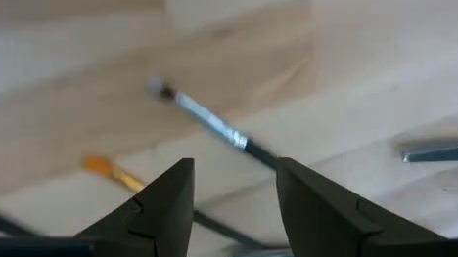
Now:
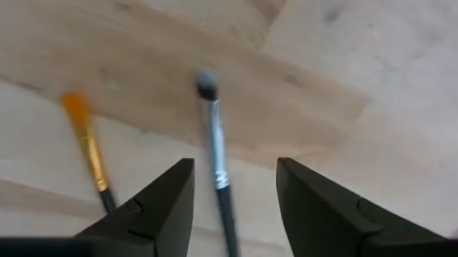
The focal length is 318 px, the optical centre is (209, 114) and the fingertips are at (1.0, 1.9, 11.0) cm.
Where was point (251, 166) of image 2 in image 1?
[255, 116]
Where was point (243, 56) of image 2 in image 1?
[169, 47]
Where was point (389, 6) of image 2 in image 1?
out of view
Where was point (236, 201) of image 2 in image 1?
[268, 148]
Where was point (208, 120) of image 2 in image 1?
[187, 111]
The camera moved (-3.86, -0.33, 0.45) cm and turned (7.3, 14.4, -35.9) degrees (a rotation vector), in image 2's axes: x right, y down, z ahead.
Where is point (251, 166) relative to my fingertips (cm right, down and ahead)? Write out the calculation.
Match in image 1: (255, 116)
Lens distortion: small
Without the rotation = (255, 116) rotated by (-7.3, -14.4, 35.9) degrees = (157, 157)
Disparity in x = 157 - 251 = -94 px
Pixels from centre = 157 - 209 = -52 px
Depth = (focal length · move right - pixels from centre · move ahead) / disparity = (318 · (-3.86) - (-52) · 0.45) / (-94) = (-1227.48 - (-23.4)) / (-94) = -1204.08 / (-94) = 12.8 cm
Right of the camera = (x - centre x) · depth / focal length = (251 - 209) · 12.8 / 318 = 1.7 cm
Down from the camera = (y - centre y) · depth / focal length = (166 - 114) · 12.8 / 318 = 2.1 cm
From the fingertips = (right, down, depth) - fingertips = (1.7, 2.1, 12.8) - (1.0, 1.9, 11.0) = (0.7, 0.2, 1.8) cm
Between the fingers? no
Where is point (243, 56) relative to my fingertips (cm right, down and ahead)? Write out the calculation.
Match in image 1: (169, 47)
Lens distortion: small
Without the rotation = (169, 47) rotated by (-7.3, -14.4, 35.9) degrees = (128, 48)
Disparity in x = 128 - 243 = -115 px
Pixels from centre = 128 - 209 = -81 px
Depth = (focal length · move right - pixels from centre · move ahead) / disparity = (318 · (-3.86) - (-81) · 0.45) / (-115) = (-1227.48 - (-36.45)) / (-115) = -1191.03 / (-115) = 10.4 cm
Right of the camera = (x - centre x) · depth / focal length = (243 - 209) · 10.4 / 318 = 1.1 cm
Down from the camera = (y - centre y) · depth / focal length = (56 - 114) · 10.4 / 318 = -1.9 cm
From the fingertips = (right, down, depth) - fingertips = (1.1, -1.9, 10.4) - (1.0, 1.9, 11.0) = (0.1, -3.8, -0.6) cm
Between the fingers? no
